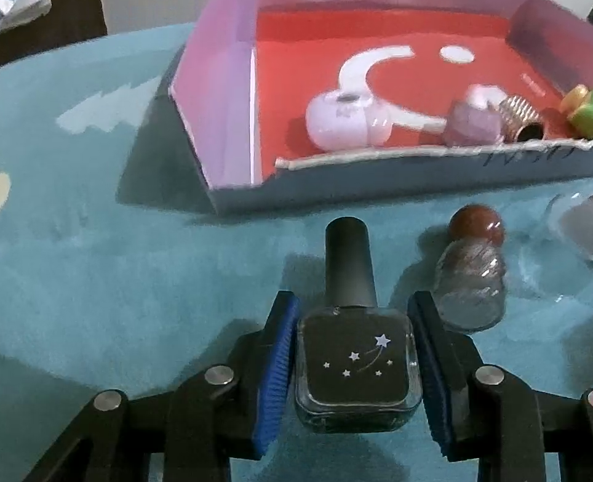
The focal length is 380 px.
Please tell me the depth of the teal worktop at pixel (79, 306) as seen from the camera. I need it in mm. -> 154 mm or so.
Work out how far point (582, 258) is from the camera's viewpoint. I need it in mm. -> 121 mm from the camera.
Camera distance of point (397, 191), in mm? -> About 178 mm.
